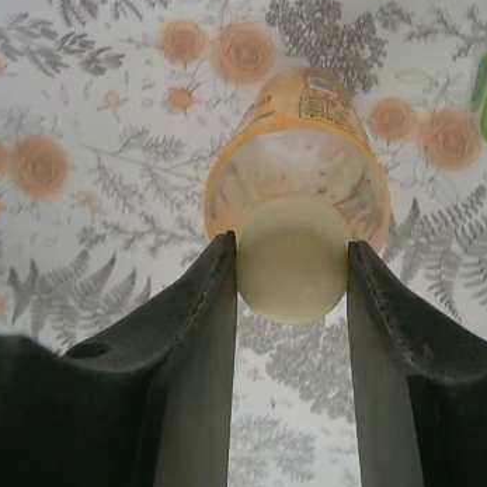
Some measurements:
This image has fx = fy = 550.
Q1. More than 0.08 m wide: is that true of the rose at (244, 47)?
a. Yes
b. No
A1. b.

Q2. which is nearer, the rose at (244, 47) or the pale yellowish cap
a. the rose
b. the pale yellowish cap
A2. b.

